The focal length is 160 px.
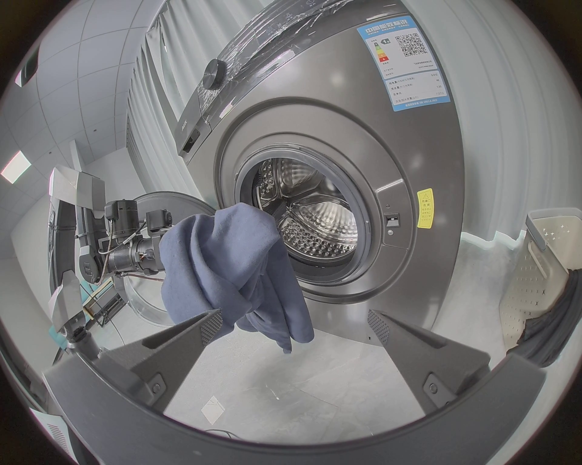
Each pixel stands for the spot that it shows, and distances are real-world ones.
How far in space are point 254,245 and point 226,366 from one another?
70.7 centimetres

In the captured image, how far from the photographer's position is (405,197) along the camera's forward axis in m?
0.174

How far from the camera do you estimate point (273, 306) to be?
20.8 cm

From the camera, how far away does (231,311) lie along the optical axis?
142 mm

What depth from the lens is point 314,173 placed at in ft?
1.755

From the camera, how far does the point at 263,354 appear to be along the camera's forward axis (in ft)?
1.757

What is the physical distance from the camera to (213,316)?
82 mm

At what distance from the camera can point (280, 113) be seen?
0.658ft

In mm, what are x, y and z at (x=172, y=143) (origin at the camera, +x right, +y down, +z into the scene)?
(-1050, -791, 1072)

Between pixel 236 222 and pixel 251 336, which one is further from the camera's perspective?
pixel 251 336

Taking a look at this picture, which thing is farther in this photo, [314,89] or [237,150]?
[237,150]

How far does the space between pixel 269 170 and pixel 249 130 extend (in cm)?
37.1

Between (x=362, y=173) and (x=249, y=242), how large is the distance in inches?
6.72

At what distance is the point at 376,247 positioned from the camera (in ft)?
0.797

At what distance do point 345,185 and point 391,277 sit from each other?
0.185 metres

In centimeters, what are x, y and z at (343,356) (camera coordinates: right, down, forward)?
(17.6, 42.0, 43.1)

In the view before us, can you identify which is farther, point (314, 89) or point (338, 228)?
point (338, 228)

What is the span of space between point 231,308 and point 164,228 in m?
0.181

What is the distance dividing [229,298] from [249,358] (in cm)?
61.3

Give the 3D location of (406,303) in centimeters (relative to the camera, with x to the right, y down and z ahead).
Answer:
(23.1, 14.2, 25.5)

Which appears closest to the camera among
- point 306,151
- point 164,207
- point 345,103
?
point 345,103

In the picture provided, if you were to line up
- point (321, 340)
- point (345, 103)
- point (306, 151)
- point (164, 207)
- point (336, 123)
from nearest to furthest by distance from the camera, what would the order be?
point (345, 103) < point (336, 123) < point (306, 151) < point (164, 207) < point (321, 340)

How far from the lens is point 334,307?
39.5cm
